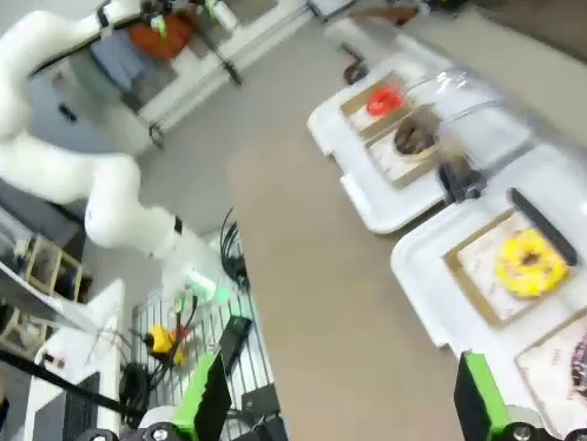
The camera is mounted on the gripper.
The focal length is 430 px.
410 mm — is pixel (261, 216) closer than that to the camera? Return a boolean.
False
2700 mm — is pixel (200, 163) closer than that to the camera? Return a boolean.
False
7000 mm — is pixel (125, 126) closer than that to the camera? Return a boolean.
True
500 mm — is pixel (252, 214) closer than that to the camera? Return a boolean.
False
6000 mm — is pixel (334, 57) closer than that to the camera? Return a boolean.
True
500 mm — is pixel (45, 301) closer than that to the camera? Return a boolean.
False
